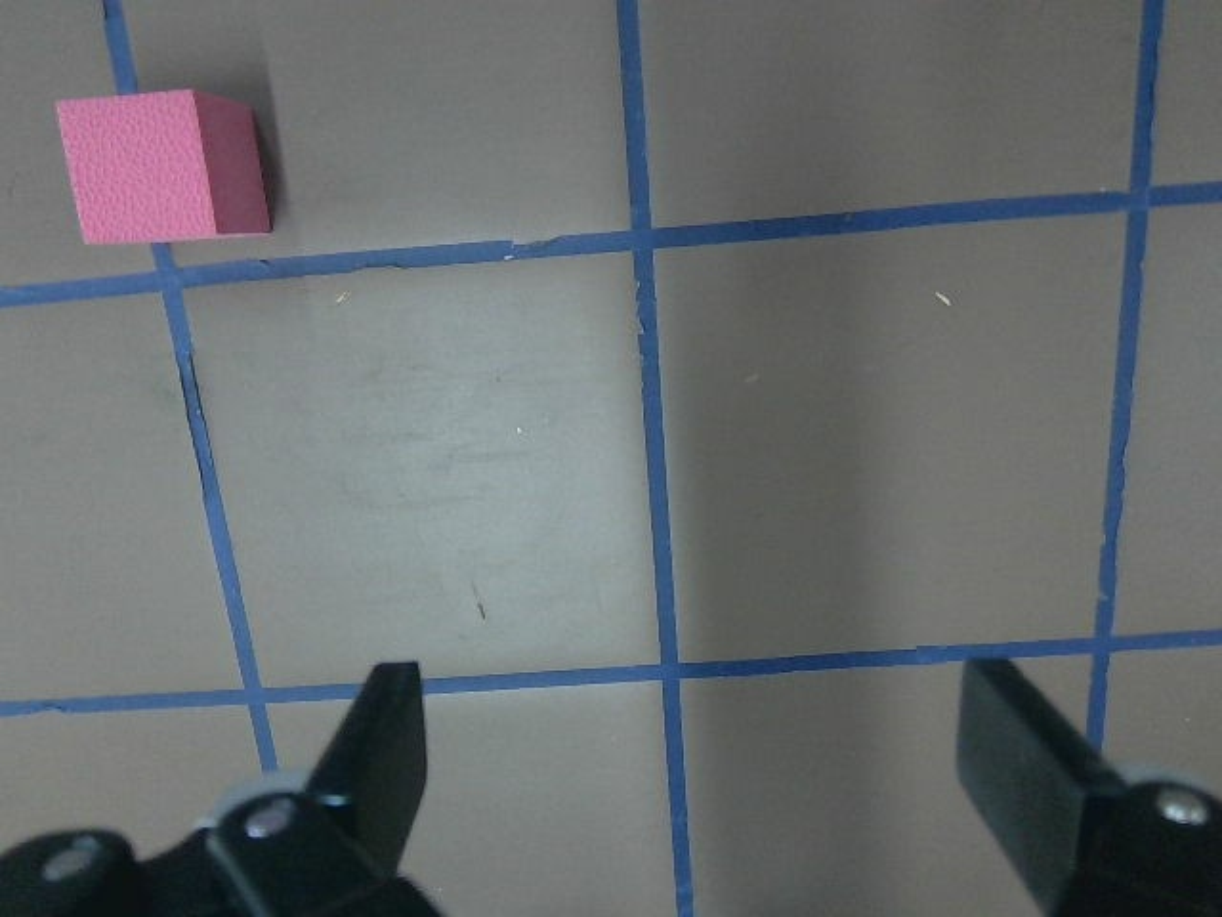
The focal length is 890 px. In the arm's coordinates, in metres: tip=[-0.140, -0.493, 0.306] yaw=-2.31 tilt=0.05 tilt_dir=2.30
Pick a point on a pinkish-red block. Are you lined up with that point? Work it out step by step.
Pinkish-red block: pixel (163, 163)
Where the gripper would land: (666, 378)
Offset right in the picture ≈ -0.208 m
Offset up in the picture ≈ 0.104 m
Picture right, in the arm's axes = (cos(yaw), sin(yaw)) = (cos(-2.31), sin(-2.31)) = (-0.674, -0.739)
Picture up, in the arm's axes = (-sin(yaw), cos(yaw)) = (0.739, -0.674)
Move = offset right * picture right + offset up * picture up = -0.208 * (-0.674, -0.739) + 0.104 * (0.739, -0.674) = (0.217, 0.084) m
New position = tip + move = (-0.140, -0.493) + (0.217, 0.084) = (0.077, -0.409) m
Length of the move = sqrt(0.217^2 + 0.084^2) = 0.233 m
Lined up (within 0.02 m)? 0.233 >= 0.02, so no
